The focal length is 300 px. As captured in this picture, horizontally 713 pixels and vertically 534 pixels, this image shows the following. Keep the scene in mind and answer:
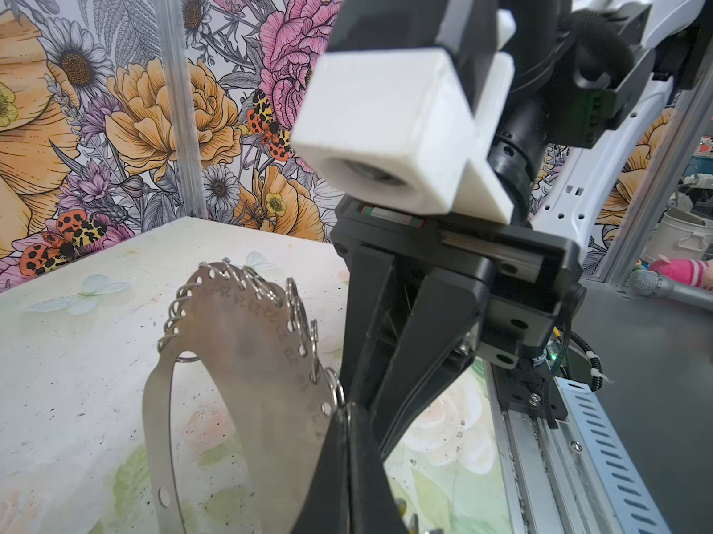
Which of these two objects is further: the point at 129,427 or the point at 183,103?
the point at 183,103

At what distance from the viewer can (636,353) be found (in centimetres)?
45.2

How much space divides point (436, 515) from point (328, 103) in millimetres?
304

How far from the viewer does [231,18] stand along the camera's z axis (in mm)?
622

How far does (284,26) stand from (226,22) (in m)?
0.137

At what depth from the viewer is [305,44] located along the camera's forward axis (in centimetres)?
61.1

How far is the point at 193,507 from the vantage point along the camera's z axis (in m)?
0.241

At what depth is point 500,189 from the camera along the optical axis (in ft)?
0.318

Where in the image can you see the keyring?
[314, 340]

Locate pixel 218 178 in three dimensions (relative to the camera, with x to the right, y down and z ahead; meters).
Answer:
(-0.374, -0.224, 0.794)

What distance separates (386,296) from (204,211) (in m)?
0.860

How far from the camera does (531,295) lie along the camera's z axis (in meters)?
0.118

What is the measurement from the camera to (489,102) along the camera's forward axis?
0.075 m

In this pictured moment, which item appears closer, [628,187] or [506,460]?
[506,460]

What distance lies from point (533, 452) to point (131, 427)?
1.301ft

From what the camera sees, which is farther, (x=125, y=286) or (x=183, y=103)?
(x=183, y=103)

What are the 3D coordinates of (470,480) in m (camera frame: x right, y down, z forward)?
(0.103, 0.181, 0.281)

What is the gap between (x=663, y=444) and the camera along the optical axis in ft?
1.089
